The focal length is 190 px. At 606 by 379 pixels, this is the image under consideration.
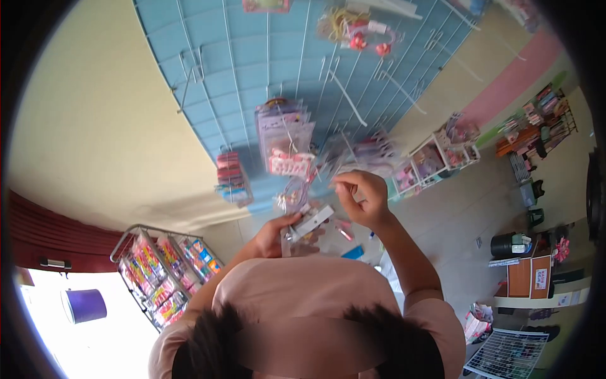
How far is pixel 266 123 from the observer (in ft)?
1.116

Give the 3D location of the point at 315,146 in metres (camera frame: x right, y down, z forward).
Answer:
(0.030, -0.141, 0.540)

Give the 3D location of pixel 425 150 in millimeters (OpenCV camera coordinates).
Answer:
(706, -268, 953)

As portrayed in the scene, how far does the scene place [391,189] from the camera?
137.0 cm

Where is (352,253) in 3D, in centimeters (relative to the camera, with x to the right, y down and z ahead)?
(34.4, 41.2, 131.7)

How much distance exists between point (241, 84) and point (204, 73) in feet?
0.254

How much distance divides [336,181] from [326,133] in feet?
1.105

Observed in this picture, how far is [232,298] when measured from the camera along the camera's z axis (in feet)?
0.629

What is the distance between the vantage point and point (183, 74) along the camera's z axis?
8.65 inches

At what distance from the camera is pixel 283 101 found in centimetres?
35.4

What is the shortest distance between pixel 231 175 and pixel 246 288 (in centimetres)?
32.2

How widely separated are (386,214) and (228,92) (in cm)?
35.6

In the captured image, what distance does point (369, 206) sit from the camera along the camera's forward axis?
276mm

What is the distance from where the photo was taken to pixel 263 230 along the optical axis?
371mm

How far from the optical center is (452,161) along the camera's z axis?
743 mm

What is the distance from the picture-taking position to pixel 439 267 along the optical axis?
124.1 cm

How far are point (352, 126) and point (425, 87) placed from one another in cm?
27.4

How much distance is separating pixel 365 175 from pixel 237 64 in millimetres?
274
